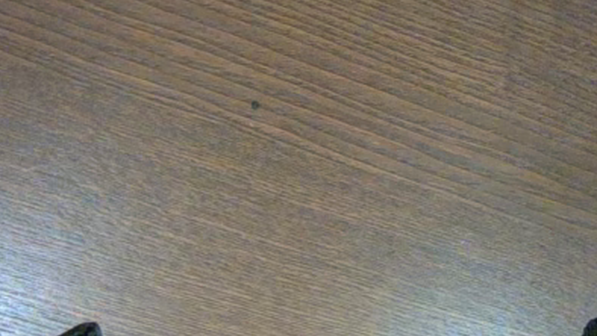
(1) how far away is the point at 118,267 from the point at 241,100
[A] 9.6 cm
[B] 5.1 cm
[C] 18.1 cm
Solution: A
(2) Guess how far the point at 258,74 is from the lens.
[A] 11.0 cm
[B] 21.1 cm
Solution: B
(3) Say the depth of the point at 118,267.
[A] 23.4 cm
[B] 47.0 cm
Solution: A
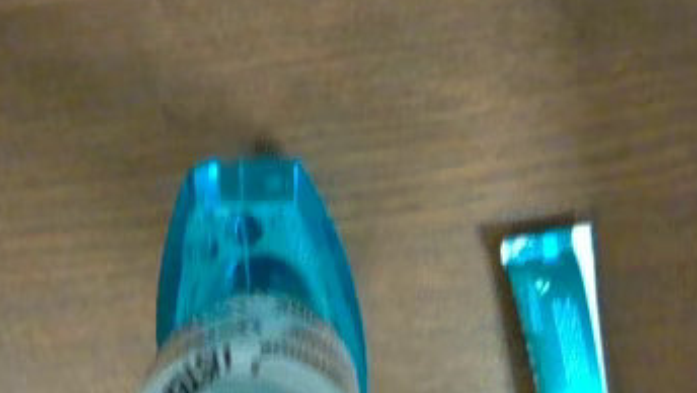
(4) how far away is the point at 244,325 from the point at 420,69
[A] 18.4 cm
[B] 33.5 cm
Solution: A
(5) Guess how far the point at 432,11 is from the lens.
[A] 24.9 cm
[B] 44.6 cm
Solution: A
(6) Say the depth of the point at 420,69.
[A] 25.0 cm
[B] 49.1 cm
Solution: A
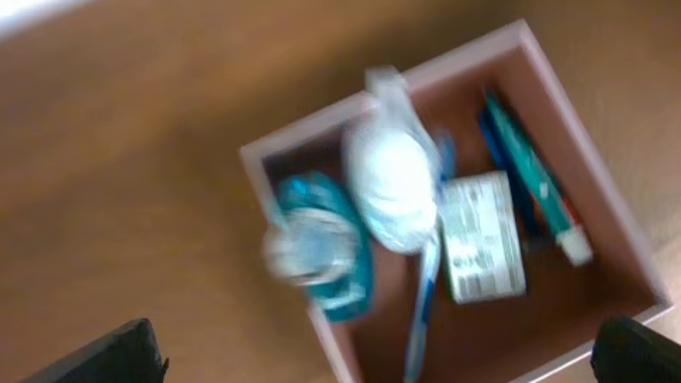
(7) how far away is the point at 321,182 from the point at 339,231
[A] 5.3 cm
[B] 9.1 cm
Solution: A
(8) Guess how far the point at 321,182 is from the lens.
[A] 23.9 cm
[B] 15.9 cm
Solution: A
(9) Say the depth of the point at 204,121.
[A] 166.9 cm
[B] 39.0 cm
[C] 80.6 cm
[D] 18.8 cm
Solution: B
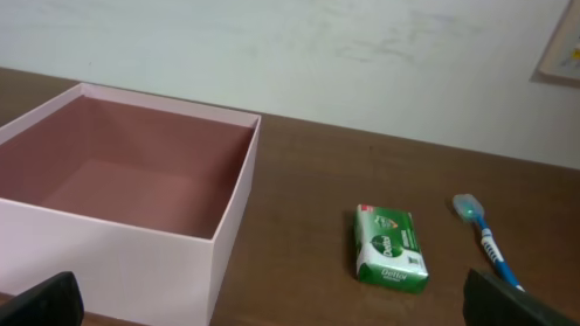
(10) how far away is the point at 313,185 from the point at 230,255
[A] 16.2 cm
[B] 10.0 cm
Solution: A
(11) Guess how far the point at 89,214 is from the lens.
[A] 34.5 cm
[B] 51.3 cm
Solution: A
(12) Say the depth of the point at 158,240.
[A] 21.5 cm
[B] 32.8 cm
Solution: A
